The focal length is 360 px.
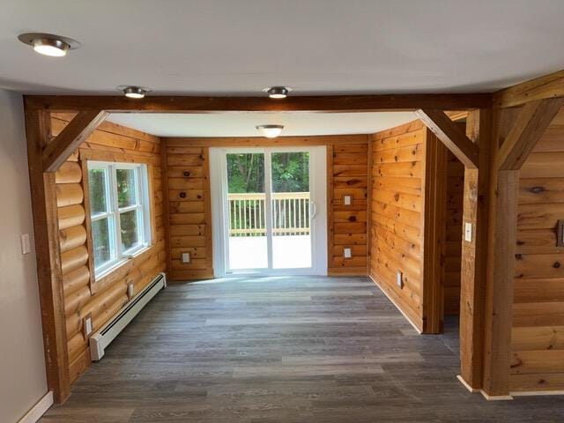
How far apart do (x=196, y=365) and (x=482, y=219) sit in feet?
7.56

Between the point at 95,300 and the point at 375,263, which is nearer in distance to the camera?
the point at 95,300

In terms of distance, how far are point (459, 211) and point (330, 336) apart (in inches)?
72.2

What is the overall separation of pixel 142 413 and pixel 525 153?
2.80 meters

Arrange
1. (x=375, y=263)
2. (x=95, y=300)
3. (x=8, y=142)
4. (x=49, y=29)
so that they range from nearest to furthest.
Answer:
(x=49, y=29) < (x=8, y=142) < (x=95, y=300) < (x=375, y=263)

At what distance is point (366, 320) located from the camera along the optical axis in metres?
3.56

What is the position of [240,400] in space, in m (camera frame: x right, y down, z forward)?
(-0.27, 1.24, 2.34)

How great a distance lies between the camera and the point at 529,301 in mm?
2303

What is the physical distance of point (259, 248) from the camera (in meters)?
5.39

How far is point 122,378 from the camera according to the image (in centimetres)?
261

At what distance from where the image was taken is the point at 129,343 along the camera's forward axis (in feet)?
10.3

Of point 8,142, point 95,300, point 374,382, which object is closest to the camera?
point 8,142

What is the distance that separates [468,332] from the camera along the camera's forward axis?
94.3 inches

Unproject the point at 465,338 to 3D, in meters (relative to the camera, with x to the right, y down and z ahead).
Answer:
(1.25, 0.87, 2.43)

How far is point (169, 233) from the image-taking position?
4941 mm

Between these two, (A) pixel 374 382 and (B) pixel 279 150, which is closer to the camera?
(A) pixel 374 382

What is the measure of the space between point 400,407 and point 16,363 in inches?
90.8

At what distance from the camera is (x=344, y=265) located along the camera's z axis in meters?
5.13

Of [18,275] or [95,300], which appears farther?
[95,300]

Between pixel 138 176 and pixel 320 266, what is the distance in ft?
8.91

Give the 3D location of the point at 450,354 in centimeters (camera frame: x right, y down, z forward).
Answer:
(136, 116, 288)

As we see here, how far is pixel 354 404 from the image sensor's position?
2.29 meters

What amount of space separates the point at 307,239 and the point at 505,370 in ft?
10.8
